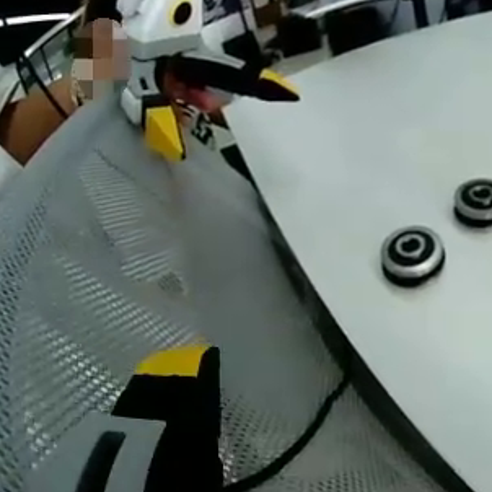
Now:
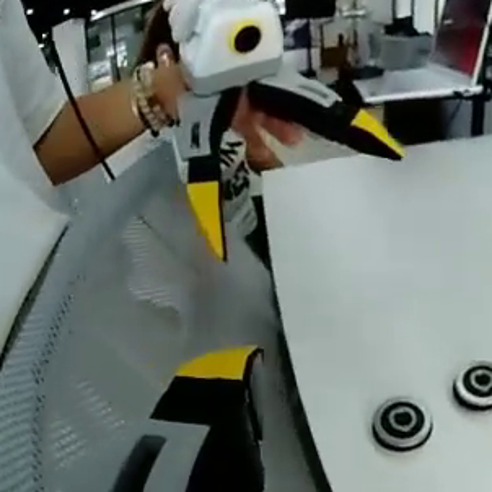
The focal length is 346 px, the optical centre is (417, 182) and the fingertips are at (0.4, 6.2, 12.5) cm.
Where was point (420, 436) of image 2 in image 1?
[433, 261]
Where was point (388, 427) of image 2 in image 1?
[397, 257]
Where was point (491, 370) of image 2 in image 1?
[489, 184]
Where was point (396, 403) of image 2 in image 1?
[401, 233]
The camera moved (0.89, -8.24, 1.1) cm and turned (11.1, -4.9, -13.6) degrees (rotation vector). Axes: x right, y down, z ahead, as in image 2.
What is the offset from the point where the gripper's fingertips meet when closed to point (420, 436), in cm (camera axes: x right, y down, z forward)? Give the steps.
Match in image 1: (433, 261)
Lens distortion: too large to triangulate
Depth by eye ≈ 19.3 cm
Right of the camera ≈ 0.2 cm
Down from the camera ≈ 17.7 cm
Offset = (right, down, depth) - fingertips = (0.2, 17.7, 19.3) - (0.4, 6.2, 12.5) = (-0.2, 11.5, 6.8) cm
Between the fingers? no
